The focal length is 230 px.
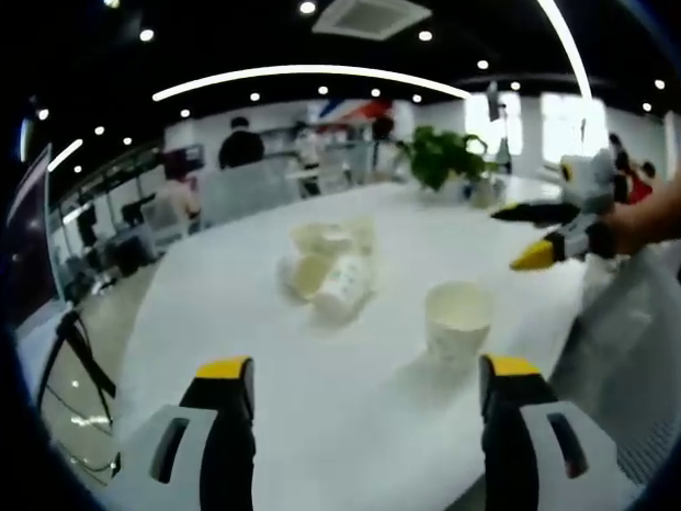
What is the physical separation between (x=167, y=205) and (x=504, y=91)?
668.6 cm

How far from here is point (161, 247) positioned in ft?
5.988

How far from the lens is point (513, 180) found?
1334 millimetres

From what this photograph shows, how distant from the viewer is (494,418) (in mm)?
58

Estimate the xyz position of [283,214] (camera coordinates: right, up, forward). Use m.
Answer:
(-0.247, 0.177, 0.978)

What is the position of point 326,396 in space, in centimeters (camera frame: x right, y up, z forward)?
(-1.8, -14.6, 21.1)

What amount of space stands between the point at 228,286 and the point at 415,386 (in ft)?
1.358

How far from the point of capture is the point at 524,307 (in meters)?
0.262

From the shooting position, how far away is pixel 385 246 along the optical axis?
0.531 m

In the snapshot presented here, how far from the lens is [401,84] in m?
5.259

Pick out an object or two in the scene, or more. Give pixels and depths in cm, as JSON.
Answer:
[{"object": "potted plant", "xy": [445, 152], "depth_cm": 68.9}]

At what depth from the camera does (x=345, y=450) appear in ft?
0.499

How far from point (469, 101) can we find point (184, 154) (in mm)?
6165

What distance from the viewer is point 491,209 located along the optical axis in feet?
2.317

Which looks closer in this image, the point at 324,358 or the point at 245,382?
the point at 245,382

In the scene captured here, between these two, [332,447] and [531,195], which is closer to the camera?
[332,447]

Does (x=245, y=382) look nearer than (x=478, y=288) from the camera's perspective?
Yes

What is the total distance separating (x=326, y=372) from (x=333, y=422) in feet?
0.218
